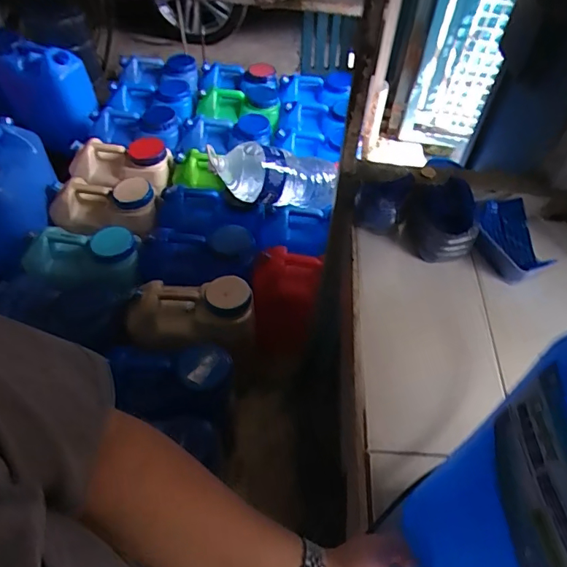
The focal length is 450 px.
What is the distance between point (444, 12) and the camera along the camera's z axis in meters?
1.844

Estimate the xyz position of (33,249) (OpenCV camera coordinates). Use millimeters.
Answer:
(-712, -95, 1340)

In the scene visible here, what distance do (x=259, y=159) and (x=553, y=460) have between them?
1.259 m

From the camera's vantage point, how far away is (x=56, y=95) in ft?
5.650

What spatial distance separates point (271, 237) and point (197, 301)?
32.4 centimetres

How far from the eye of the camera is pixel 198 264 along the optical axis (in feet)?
4.353

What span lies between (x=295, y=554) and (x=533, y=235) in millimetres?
683

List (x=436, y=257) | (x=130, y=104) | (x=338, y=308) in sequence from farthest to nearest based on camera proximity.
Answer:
1. (x=130, y=104)
2. (x=338, y=308)
3. (x=436, y=257)

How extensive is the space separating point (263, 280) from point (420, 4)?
1.402m

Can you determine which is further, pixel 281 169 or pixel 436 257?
pixel 281 169

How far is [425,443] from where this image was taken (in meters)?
0.576

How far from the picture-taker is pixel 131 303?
121.6 cm

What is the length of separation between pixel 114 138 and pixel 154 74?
19.85 inches

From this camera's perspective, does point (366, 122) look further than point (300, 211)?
Yes

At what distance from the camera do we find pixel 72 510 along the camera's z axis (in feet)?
0.932

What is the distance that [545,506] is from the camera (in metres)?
0.229

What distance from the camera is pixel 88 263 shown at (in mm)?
1349

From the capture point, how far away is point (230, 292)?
1204 millimetres

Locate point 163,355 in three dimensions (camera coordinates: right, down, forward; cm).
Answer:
(-29.2, 17.4, 111.9)

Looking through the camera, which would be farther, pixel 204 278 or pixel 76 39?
pixel 76 39

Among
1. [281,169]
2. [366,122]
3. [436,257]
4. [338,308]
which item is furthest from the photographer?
[366,122]

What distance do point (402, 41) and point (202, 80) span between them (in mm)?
876

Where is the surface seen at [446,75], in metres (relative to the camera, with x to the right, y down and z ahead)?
(0.745, -0.950, 2.066)
